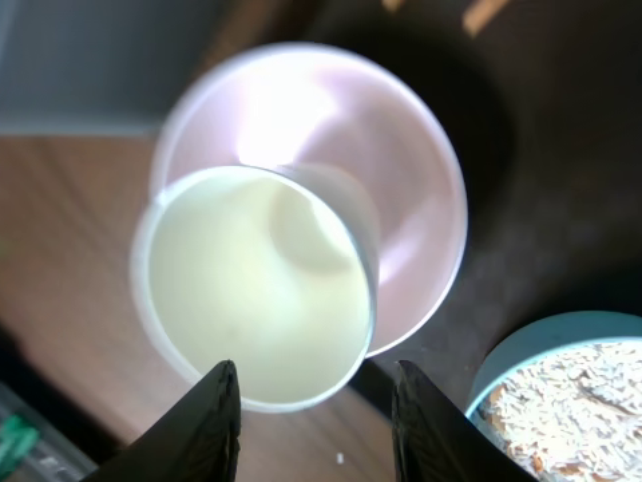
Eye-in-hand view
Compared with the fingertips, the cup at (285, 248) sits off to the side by 1.3 cm left.
